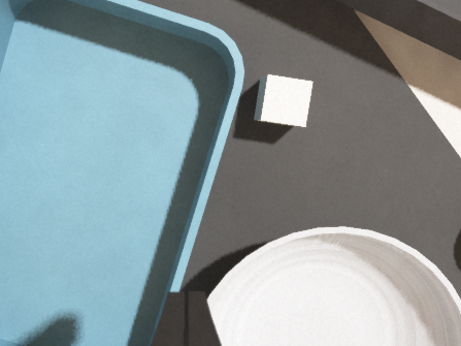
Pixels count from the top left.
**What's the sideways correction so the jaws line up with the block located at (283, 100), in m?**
right 0.049 m

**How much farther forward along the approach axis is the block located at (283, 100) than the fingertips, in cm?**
9.4 cm

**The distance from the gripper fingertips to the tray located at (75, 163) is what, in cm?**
13.2 cm

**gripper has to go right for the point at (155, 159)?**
no

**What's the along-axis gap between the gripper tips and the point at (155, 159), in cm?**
11.3 cm

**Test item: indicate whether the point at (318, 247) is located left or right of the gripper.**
right

